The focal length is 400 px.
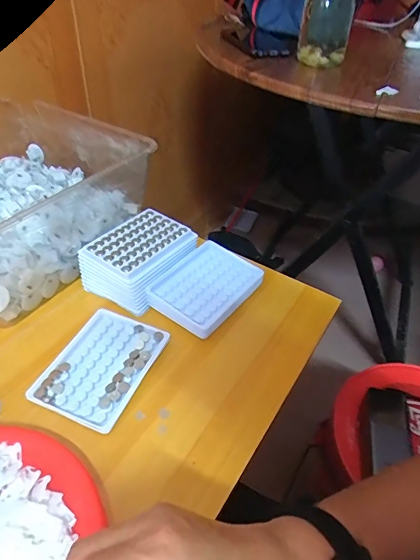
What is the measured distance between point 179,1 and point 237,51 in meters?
0.338

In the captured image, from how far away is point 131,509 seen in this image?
357mm

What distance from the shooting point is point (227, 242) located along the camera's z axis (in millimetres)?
1350

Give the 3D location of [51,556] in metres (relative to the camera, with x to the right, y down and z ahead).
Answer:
(-0.119, 0.208, 0.320)

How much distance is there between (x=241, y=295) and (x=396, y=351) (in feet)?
1.988

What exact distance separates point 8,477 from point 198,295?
263 millimetres

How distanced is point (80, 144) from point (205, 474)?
498mm

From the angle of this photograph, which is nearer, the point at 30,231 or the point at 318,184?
the point at 30,231

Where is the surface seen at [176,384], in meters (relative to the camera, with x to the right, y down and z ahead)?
(-0.035, 0.112, 0.440)

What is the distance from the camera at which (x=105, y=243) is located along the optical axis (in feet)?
1.702

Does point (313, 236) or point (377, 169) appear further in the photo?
point (313, 236)

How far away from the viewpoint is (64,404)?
41.4 centimetres

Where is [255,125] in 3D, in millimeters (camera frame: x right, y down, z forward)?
(137, -466, 1189)

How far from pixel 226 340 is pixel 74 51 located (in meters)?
0.578

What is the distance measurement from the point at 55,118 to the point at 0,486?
0.500 meters

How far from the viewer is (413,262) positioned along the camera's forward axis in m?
1.331

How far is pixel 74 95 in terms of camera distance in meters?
0.725

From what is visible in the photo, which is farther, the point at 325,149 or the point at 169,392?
the point at 325,149

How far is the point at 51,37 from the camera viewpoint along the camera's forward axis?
650mm

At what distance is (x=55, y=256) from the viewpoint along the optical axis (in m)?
0.501

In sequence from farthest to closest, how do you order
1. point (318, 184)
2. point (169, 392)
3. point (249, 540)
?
point (318, 184)
point (169, 392)
point (249, 540)

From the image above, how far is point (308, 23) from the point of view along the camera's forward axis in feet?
1.810

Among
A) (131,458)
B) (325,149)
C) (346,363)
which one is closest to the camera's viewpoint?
(131,458)
